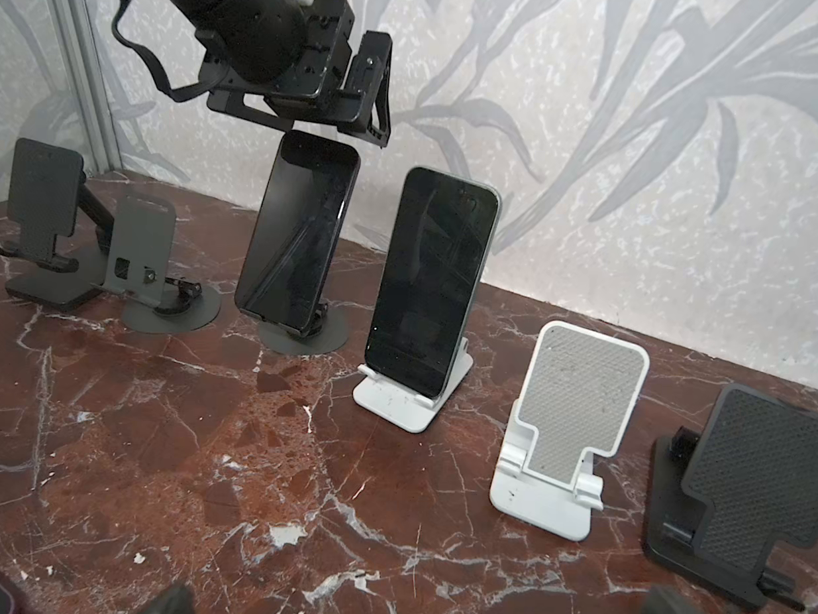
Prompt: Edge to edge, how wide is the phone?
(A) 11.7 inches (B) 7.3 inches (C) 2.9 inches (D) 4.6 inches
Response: (C)

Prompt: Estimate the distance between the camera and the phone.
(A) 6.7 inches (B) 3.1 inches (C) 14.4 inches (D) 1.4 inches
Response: (C)

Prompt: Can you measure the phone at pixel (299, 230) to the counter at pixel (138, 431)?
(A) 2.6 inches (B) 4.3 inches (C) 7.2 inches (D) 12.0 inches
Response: (C)

